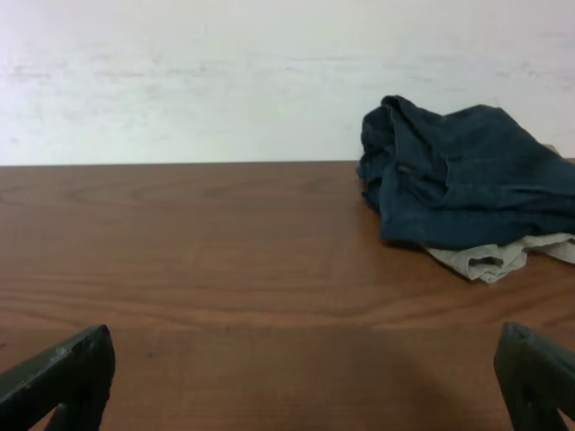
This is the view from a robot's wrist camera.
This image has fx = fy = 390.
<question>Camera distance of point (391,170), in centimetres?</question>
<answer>Its depth is about 42.9 centimetres.</answer>
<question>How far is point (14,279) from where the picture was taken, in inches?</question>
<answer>It's roughly 15.5 inches from the lens.</answer>
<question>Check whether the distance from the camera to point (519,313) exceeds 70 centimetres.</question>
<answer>No</answer>
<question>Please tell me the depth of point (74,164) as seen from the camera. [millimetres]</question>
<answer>Close to 640 millimetres.</answer>
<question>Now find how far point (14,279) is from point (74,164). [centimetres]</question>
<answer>Just about 29.5 centimetres.</answer>
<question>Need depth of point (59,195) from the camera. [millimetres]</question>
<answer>Looks like 549 millimetres.</answer>
